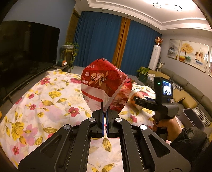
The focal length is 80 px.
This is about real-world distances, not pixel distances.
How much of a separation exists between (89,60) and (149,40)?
8.846ft

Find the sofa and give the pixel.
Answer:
(192, 92)

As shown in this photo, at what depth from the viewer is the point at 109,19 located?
2362 millimetres

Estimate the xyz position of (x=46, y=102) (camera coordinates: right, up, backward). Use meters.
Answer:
(-0.222, -0.068, -0.241)

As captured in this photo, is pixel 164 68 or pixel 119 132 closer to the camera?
pixel 119 132

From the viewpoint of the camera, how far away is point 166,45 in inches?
93.19

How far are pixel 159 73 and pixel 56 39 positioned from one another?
3172 millimetres

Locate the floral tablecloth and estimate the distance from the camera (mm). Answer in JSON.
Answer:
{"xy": [39, 100], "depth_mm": 234}

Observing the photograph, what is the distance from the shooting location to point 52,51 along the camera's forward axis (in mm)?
1262

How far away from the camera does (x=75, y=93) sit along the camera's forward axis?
33.9 cm

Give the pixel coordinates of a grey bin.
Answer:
(190,116)

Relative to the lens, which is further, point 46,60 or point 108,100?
point 46,60

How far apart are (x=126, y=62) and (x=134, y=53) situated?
1.682 feet

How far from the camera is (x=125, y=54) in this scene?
9.754ft

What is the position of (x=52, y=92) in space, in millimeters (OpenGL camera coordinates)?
(-233, -37, -303)

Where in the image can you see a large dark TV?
(26, 53)

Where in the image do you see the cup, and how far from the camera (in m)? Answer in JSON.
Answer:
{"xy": [135, 94], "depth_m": 0.321}

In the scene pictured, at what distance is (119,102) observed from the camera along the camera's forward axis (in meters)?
0.148

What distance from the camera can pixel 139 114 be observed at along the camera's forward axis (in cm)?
29.7

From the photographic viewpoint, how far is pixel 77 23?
2351 mm

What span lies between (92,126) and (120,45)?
126.97 inches

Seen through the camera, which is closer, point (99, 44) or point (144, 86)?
point (144, 86)
